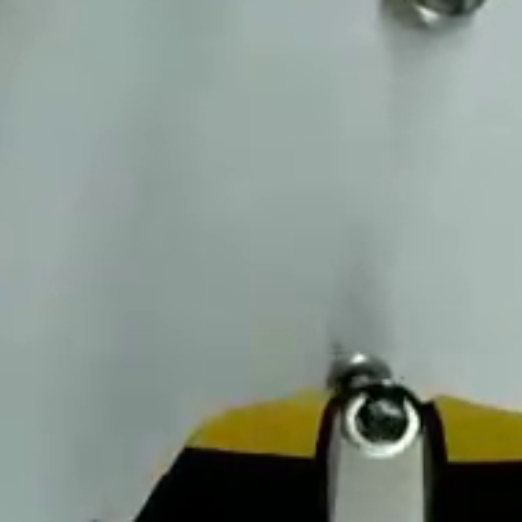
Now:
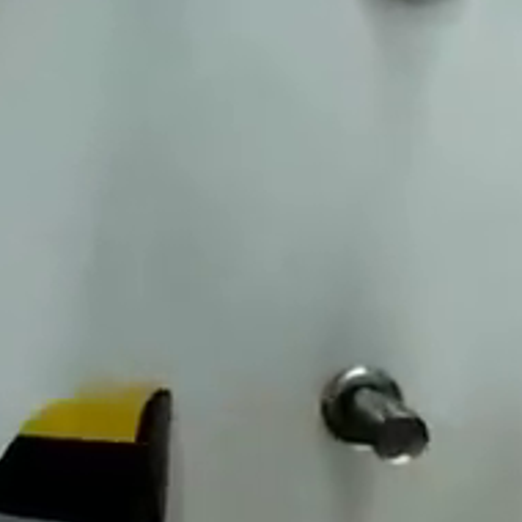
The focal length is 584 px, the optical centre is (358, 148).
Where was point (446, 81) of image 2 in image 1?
[449, 105]
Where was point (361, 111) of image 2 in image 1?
[372, 128]
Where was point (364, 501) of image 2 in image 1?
[347, 458]
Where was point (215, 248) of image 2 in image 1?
[240, 240]
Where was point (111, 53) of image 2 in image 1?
[155, 60]
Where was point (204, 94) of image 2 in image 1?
[237, 104]
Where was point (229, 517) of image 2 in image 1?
hidden
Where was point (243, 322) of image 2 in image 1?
[260, 304]
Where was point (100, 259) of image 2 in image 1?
[141, 243]
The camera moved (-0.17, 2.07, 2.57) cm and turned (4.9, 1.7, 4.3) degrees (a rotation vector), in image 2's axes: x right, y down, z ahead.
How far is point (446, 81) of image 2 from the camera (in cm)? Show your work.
In image 1: (449, 105)
Lens distortion: small
With the camera's turn undone = (449, 105) rotated by (-4.9, -1.7, -4.3) degrees = (429, 149)
Shift in y = 149 − 81 = 68 px
Pixels from centre = 149 − 148 = 1 px
Depth = (focal length × move down − pixels from centre × move ahead) ÷ shift = (584 × 2.07 − 1 × 2.57) ÷ 68 = (1208.88 − 2.57) ÷ 68 = 1206.31 ÷ 68 = 17.7 cm
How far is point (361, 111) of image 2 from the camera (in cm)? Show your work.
In image 1: (372, 128)
Lens distortion: small
With the camera's turn undone = (372, 128) rotated by (-4.9, -1.7, -4.3) degrees = (355, 178)
Shift in y = 178 − 111 = 67 px
Pixels from centre = 178 − 148 = 30 px
Depth = (focal length × move down − pixels from centre × move ahead) ÷ shift = (584 × 2.07 − 30 × 2.57) ÷ 67 = (1208.88 − 77.1) ÷ 67 = 1131.78 ÷ 67 = 16.9 cm
